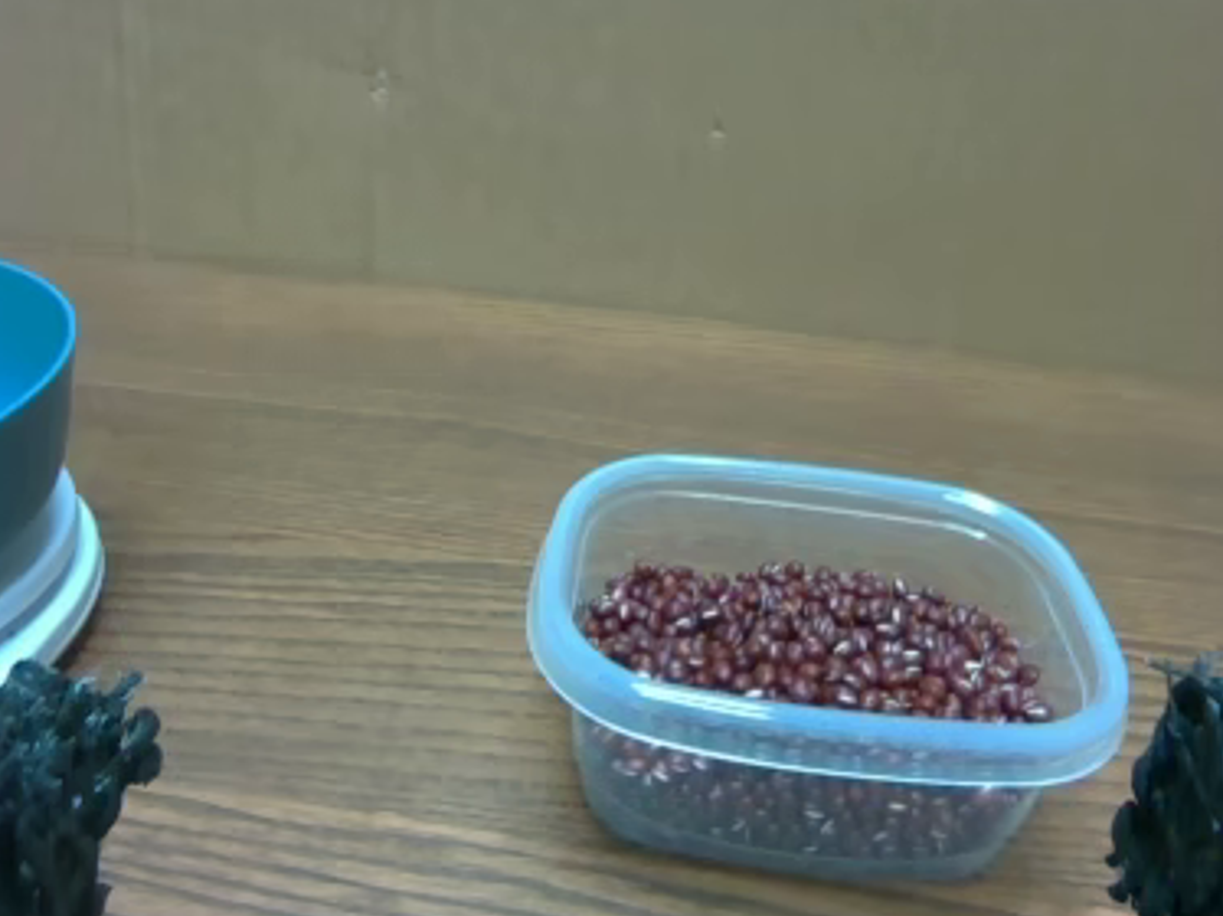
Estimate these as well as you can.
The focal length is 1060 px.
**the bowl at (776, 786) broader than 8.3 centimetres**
Yes.

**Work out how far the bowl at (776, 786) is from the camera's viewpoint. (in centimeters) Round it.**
Looks like 26 centimetres.

